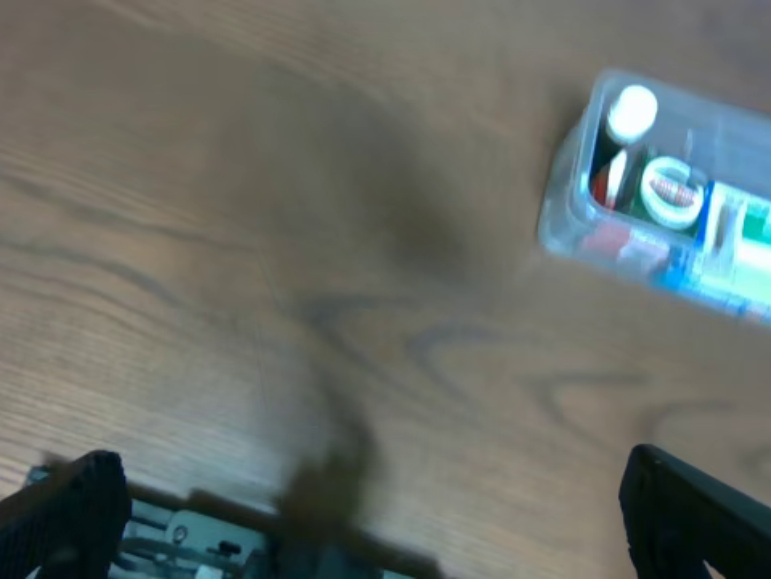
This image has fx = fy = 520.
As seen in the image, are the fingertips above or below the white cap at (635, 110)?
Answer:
Below.
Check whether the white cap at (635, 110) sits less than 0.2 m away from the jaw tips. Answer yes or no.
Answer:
No.
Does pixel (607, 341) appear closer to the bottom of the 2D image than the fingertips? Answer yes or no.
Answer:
No.
